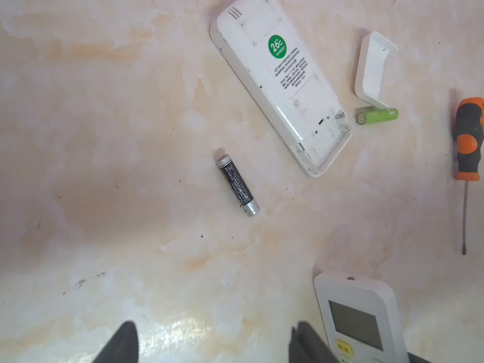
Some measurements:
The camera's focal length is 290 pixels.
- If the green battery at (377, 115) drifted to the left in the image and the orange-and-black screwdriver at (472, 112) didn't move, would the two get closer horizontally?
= no
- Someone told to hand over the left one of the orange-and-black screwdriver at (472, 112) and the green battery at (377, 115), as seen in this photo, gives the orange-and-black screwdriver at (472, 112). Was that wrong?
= yes
